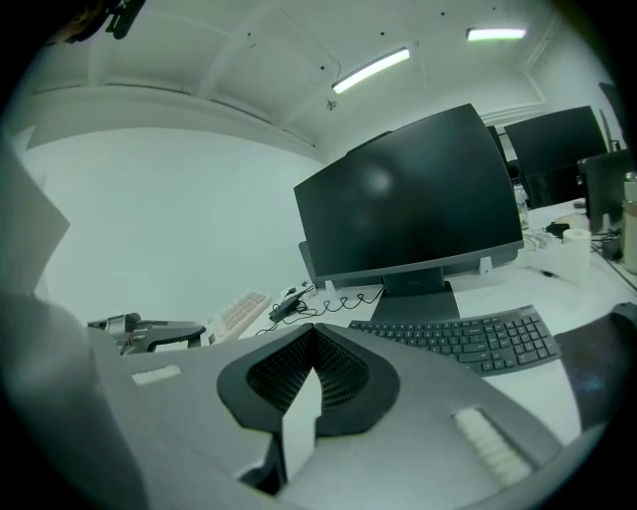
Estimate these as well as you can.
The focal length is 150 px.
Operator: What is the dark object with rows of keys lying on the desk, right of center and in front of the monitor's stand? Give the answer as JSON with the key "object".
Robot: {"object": "keyboard"}
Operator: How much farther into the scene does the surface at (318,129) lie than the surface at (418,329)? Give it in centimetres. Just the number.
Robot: 242
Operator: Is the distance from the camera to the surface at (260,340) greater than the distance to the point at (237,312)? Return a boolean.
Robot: False
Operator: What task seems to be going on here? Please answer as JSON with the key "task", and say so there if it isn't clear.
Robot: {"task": "unclear; a gripper is positioned at an office desk"}
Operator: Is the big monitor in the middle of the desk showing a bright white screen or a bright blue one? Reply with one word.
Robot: Neither; black.
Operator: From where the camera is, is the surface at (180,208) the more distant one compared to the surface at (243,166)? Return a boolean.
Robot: False
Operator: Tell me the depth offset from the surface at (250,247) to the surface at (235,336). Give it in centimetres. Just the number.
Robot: -116
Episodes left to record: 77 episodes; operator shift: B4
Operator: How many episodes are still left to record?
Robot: 77 episodes
